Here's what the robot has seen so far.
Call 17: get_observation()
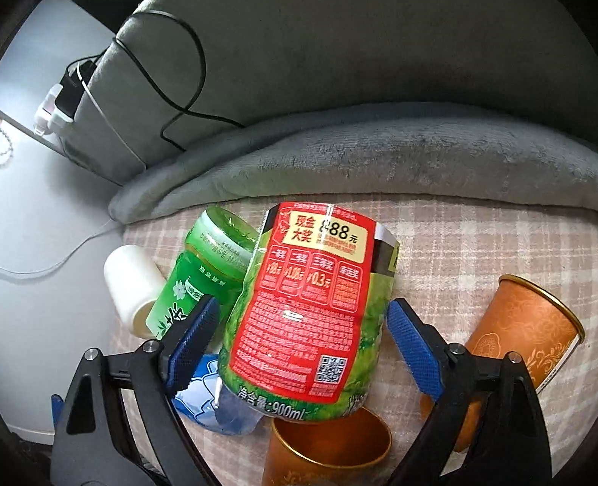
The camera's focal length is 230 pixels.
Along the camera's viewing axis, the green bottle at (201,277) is 4.9 inches out.
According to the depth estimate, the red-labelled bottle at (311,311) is 3.2 inches from the camera.
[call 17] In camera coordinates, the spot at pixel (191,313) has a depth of 3.7 inches.
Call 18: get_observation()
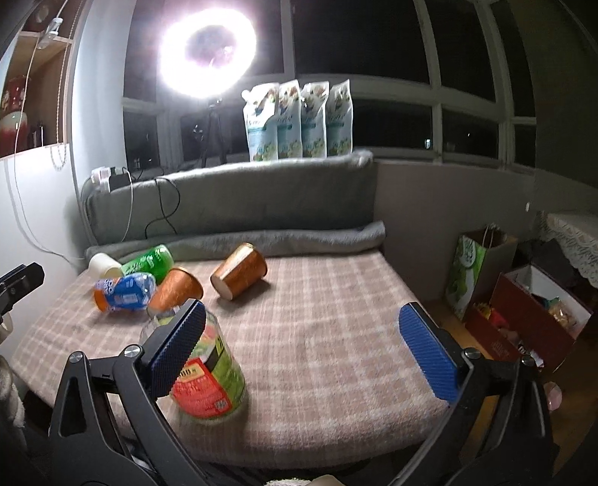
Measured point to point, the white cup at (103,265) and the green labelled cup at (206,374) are 15.6 inches apart.
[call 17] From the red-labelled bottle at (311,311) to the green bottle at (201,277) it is 2.9 inches.
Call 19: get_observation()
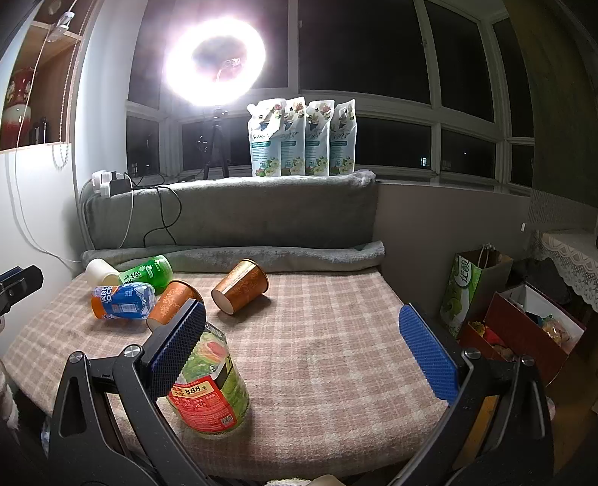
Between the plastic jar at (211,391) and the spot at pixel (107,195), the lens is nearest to the plastic jar at (211,391).
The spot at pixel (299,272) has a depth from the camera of 20.0 inches.
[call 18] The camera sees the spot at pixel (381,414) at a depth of 6.8 inches.
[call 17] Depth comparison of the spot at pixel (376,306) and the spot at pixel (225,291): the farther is the spot at pixel (225,291).
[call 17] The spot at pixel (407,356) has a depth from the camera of 3.3 inches.
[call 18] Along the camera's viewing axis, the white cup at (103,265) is 14.2 inches out.
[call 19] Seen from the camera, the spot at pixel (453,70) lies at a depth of 38.9 inches.
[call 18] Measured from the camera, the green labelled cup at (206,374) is 6.2 inches away.
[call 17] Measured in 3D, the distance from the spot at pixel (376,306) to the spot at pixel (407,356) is 1.1 inches.
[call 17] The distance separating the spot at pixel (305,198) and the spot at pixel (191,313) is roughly 4.5 inches.
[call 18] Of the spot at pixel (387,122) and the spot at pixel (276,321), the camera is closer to the spot at pixel (276,321).
